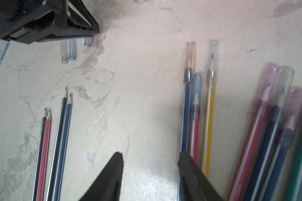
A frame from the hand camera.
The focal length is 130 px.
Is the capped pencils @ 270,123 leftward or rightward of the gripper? Right
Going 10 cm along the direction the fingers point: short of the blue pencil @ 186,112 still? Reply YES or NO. NO
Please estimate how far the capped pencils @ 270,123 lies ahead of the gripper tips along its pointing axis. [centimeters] 3 cm
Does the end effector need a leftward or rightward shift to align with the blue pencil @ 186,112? Right
